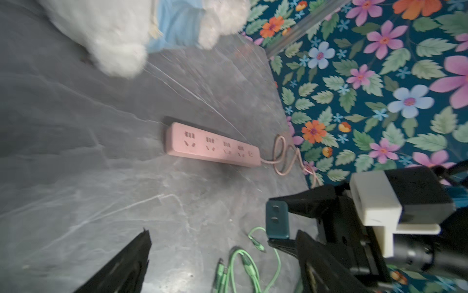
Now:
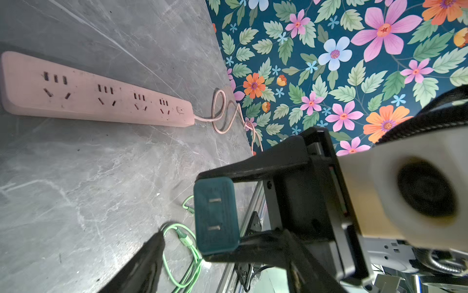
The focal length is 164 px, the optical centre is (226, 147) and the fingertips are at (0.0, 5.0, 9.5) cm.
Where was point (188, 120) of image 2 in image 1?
[256, 162]
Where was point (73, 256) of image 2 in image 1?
[181, 251]
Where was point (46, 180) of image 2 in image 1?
[175, 195]
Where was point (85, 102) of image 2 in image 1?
[200, 148]
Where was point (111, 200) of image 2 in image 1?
[203, 216]
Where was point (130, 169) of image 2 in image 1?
[215, 195]
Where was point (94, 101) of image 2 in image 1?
[204, 148]
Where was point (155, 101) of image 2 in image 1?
[235, 147]
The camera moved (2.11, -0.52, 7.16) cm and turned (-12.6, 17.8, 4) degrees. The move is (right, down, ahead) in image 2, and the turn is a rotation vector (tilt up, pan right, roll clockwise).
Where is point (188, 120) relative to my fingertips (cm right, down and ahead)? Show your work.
In image 1: (256, 162)
Lens distortion: small
With the camera's turn undone = (256, 162) rotated by (12.6, -17.8, -4) degrees = (204, 125)
Shift in x = 204 - 188 = 16 px
Pixels from centre = 204 - 226 = -22 px
Depth = (focal length · move right - pixels from centre · move ahead) / shift = (164 · 2.11 - (-22) · 7.16) / 16 = (346.04 - (-157.52)) / 16 = 503.56 / 16 = 31.5 cm
Right of the camera ≈ -7.2 cm
Down from the camera ≈ -4.8 cm
Offset = (right, down, depth) - fingertips = (-7.2, -4.8, 31.5) - (0.0, 5.0, 9.5) = (-7.2, -9.8, 22.0) cm
Would the fingertips close on that exact spot? no
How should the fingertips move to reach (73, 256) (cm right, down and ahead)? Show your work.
In image 1: (181, 251)
Lens distortion: small
With the camera's turn undone = (181, 251) rotated by (12.6, -17.8, -4) degrees = (135, 220)
Shift in x = 135 - 73 = 62 px
Pixels from centre = 135 - 226 = -91 px
Depth = (focal length · move right - pixels from centre · move ahead) / shift = (164 · 2.11 - (-91) · 7.16) / 62 = (346.04 - (-651.56)) / 62 = 997.6 / 62 = 16.1 cm
Right of the camera ≈ -15.1 cm
Down from the camera ≈ 10.1 cm
Offset = (right, down, depth) - fingertips = (-15.1, 10.1, 16.1) - (0.0, 5.0, 9.5) = (-15.1, 5.1, 6.6) cm
Would the fingertips close on that exact spot? no
